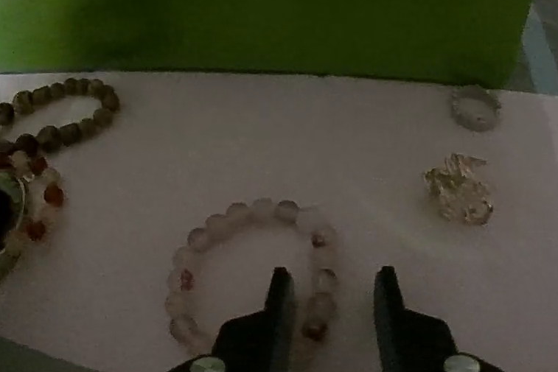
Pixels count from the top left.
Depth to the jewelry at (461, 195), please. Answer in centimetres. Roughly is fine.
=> Around 14 centimetres.
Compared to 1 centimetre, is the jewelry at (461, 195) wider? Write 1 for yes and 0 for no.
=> 1
